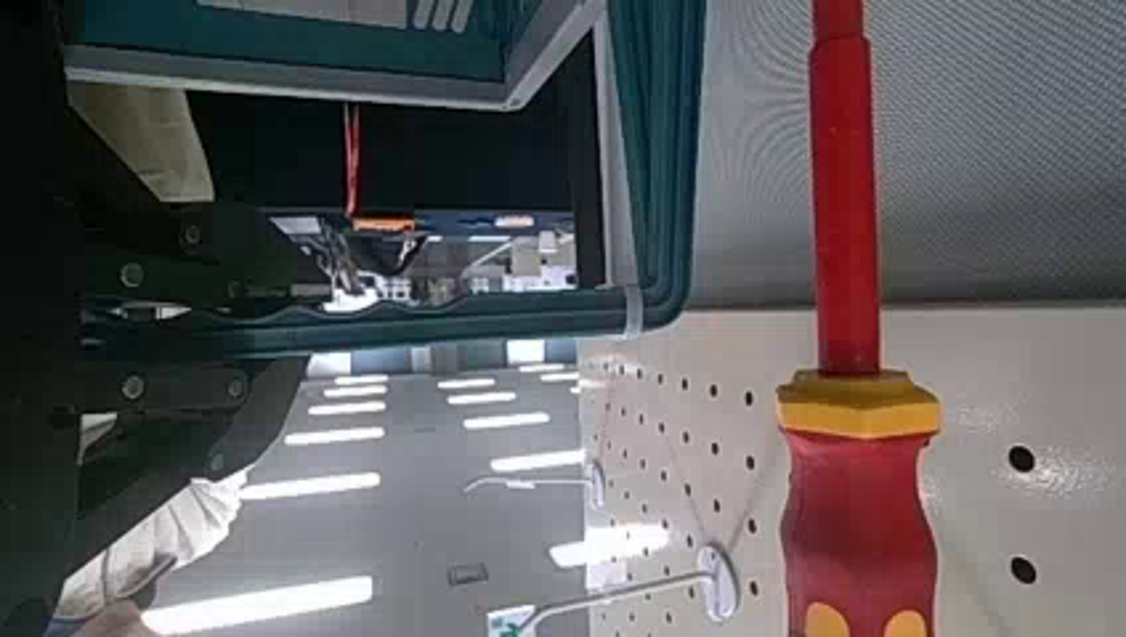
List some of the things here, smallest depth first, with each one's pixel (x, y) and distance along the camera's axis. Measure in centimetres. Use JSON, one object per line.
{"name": "red and yellow screwdriver", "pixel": [859, 542], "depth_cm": 8.7}
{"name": "white metal pegboard", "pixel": [1023, 479], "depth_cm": 14.6}
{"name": "metal pegboard hook", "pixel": [715, 574], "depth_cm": 28.4}
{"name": "ceiling light", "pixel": [601, 545], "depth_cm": 45.1}

